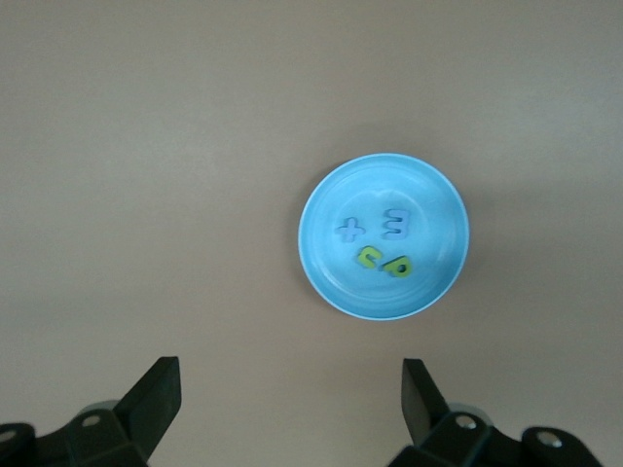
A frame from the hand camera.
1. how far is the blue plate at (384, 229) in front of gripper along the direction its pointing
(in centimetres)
30.5
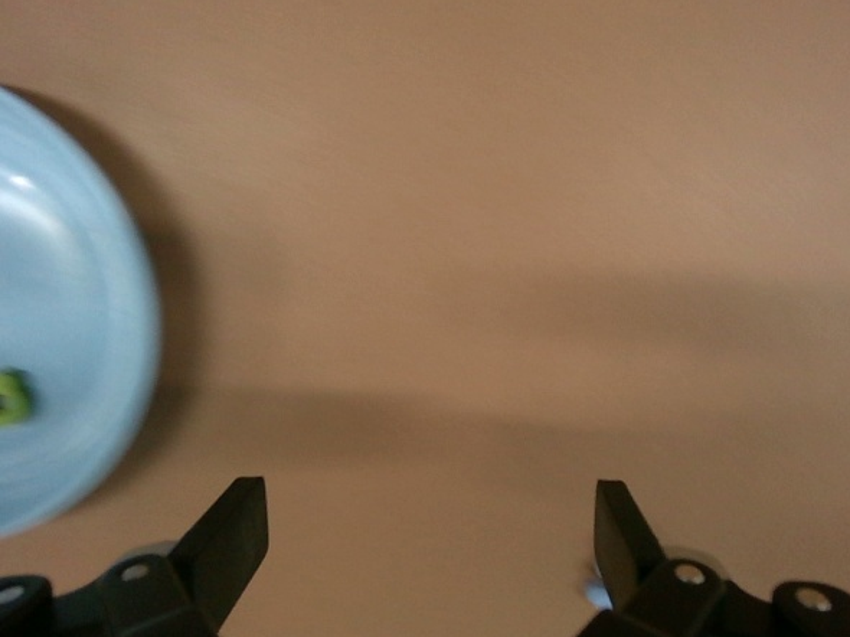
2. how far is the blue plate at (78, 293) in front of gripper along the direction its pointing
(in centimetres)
8.3
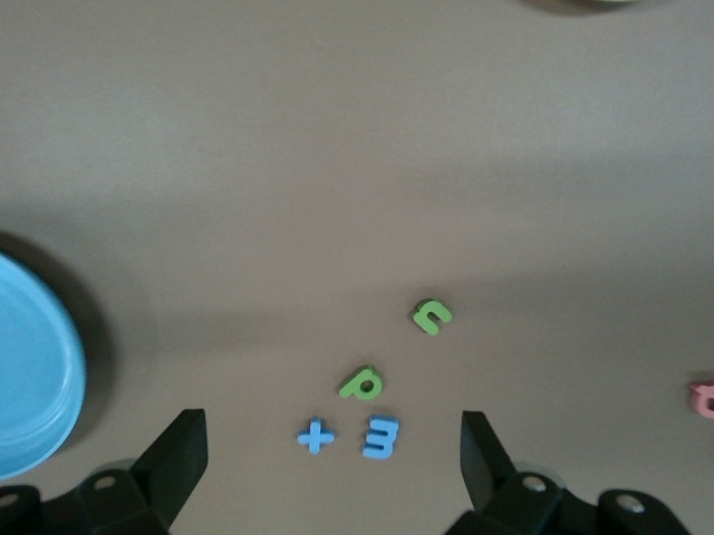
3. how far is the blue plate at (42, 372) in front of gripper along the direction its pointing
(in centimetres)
16.7
